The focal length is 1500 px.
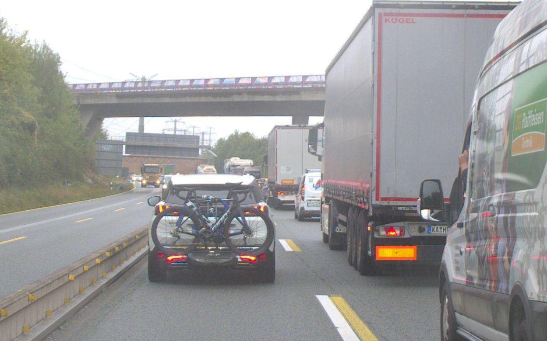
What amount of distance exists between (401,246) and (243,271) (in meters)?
2.22

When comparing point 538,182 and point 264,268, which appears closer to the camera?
point 538,182

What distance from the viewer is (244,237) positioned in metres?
20.3

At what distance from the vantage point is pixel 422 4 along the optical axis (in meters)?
20.6

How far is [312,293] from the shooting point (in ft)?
65.8

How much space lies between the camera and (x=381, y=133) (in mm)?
20765

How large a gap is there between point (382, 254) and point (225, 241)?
7.57 ft

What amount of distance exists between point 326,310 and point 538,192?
9.25 m

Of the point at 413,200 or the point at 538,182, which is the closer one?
the point at 538,182

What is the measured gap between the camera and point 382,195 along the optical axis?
816 inches

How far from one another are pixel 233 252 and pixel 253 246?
2.16 feet

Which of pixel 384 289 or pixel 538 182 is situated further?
pixel 384 289

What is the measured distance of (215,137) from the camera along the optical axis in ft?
65.9

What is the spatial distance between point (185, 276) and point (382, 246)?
2.68 metres

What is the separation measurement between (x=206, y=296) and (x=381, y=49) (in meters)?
4.25

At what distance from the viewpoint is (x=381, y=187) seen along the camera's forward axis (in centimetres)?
2081

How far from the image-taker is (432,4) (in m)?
20.6

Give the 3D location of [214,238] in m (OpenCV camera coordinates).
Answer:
(-0.79, 0.89, 19.95)

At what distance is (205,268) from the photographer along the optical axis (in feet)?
65.6

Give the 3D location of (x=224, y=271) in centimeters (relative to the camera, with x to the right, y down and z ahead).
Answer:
(-66, 136, 2030)

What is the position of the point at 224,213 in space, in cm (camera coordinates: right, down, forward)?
(-67, 59, 2050)
